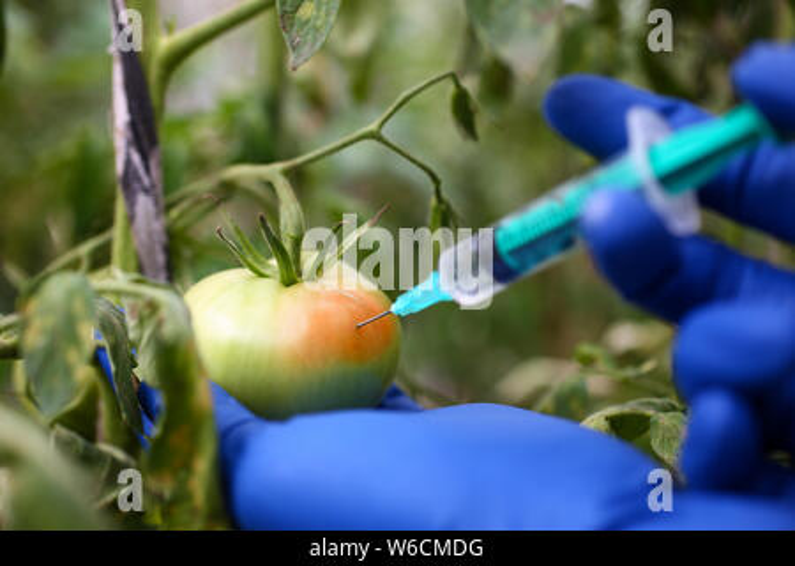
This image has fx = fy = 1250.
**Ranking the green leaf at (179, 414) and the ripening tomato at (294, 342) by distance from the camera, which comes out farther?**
the ripening tomato

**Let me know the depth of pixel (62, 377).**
30.7 cm

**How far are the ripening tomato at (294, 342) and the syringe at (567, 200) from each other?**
9.0 cm

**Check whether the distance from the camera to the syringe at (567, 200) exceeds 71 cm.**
nope

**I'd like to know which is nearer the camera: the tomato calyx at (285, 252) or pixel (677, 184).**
pixel (677, 184)

